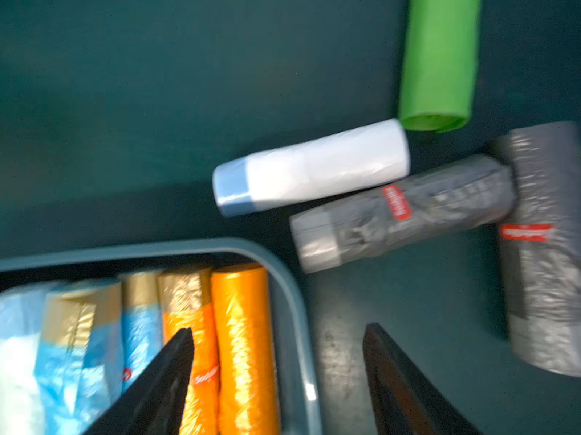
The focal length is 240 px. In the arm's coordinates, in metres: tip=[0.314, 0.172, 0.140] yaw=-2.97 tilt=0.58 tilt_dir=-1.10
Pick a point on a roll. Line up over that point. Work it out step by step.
Roll: pixel (250, 415)
Where the gripper would land: (293, 303)
Error right in the picture: about -0.036 m
Error up in the picture: about -0.088 m
Picture right, in the arm's axes = (cos(yaw), sin(yaw)) = (cos(-2.97), sin(-2.97)) = (-0.985, -0.171)
Picture up, in the arm's axes = (-sin(yaw), cos(yaw)) = (0.171, -0.985)
Move = error right * picture right + error up * picture up = -0.036 * (-0.985, -0.171) + (-0.088) * (0.171, -0.985) = (0.020, 0.093) m
Goal = tip + move = (0.314, 0.172) + (0.020, 0.093) = (0.334, 0.265) m
Distance to move = sqrt(0.020^2 + 0.093^2) = 0.095 m
Lined up already (within 0.02 m)? 0.095 >= 0.02, so no
